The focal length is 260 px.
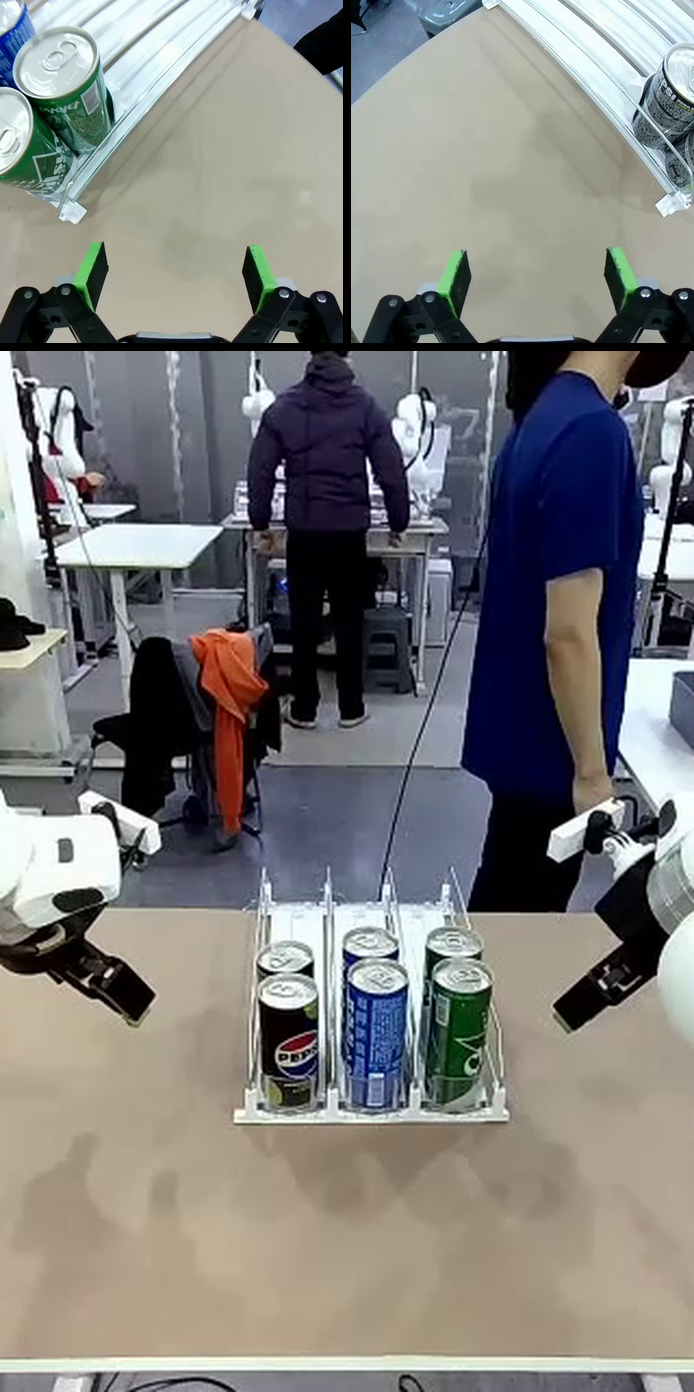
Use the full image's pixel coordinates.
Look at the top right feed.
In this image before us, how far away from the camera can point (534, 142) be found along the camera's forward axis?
0.907 ft

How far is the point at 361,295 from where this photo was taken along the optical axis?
27.9 cm

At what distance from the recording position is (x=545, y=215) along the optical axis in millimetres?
260

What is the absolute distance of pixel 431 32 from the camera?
3.398 ft

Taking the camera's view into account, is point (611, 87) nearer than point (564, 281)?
No

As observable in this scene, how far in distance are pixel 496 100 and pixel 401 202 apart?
169 millimetres

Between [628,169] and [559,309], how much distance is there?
163mm

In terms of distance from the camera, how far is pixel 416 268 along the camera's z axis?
0.273 m

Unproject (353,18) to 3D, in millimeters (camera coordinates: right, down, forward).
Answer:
(-1306, -1152, 1406)

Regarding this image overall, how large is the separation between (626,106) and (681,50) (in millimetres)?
118

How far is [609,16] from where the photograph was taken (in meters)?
0.286

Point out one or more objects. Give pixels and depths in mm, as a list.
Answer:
- black cans (685, 88): 139 mm

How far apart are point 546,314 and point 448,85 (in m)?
0.294

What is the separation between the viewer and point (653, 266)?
230mm

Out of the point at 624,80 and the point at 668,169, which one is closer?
the point at 668,169

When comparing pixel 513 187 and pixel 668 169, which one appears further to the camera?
pixel 513 187

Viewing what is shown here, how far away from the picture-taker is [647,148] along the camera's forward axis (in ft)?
0.801

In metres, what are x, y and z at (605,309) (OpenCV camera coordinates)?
(0.084, 0.144, 0.231)
